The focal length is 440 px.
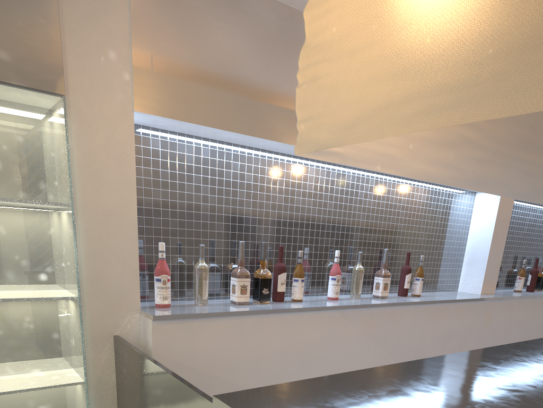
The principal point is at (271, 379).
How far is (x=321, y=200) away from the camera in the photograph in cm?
159

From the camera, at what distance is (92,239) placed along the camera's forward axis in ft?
3.50

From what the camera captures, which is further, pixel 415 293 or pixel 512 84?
pixel 415 293

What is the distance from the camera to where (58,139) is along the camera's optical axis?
96cm

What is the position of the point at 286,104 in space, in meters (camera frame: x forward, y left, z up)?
(1.26, -0.04, 0.79)

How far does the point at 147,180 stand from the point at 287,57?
0.52 meters

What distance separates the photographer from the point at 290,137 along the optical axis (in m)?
1.30

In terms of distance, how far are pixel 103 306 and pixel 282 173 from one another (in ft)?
2.51

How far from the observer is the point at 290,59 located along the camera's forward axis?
123 centimetres

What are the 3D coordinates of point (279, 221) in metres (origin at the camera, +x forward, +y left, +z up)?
(1.51, -0.03, 0.55)

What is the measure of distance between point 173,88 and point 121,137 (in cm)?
18

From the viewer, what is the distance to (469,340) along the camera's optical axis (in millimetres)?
2060

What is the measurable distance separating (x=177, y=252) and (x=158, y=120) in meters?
0.35

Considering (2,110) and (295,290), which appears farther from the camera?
(295,290)

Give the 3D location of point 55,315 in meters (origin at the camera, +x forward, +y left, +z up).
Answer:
(1.06, 0.52, 0.16)

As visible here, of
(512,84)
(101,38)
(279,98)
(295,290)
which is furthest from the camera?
(295,290)

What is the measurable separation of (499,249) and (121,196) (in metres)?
1.83

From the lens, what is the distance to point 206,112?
1.13 m

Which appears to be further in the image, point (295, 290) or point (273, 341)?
point (295, 290)

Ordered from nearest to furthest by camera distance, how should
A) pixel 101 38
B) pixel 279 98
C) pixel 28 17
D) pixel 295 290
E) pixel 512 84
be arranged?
1. pixel 512 84
2. pixel 28 17
3. pixel 101 38
4. pixel 279 98
5. pixel 295 290

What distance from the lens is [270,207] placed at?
1.47 m

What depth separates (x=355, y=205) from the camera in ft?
5.53

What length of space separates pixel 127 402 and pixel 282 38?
107 cm
